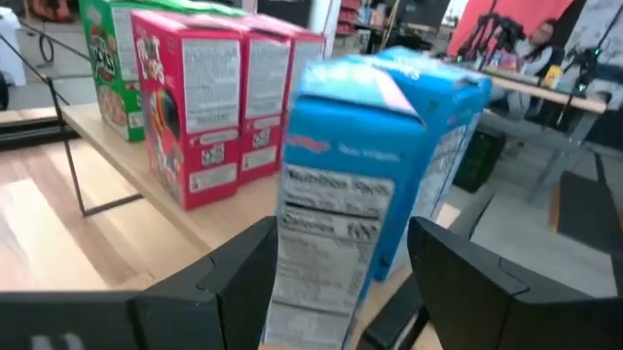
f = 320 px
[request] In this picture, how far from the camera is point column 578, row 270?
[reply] ~208.7 cm
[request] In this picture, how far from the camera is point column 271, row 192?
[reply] ~26.8 cm
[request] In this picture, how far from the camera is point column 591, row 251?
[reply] ~232.3 cm
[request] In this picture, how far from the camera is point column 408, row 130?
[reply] ~10.1 cm
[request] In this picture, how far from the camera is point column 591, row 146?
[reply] ~393.3 cm
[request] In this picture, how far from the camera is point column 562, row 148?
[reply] ~240.3 cm
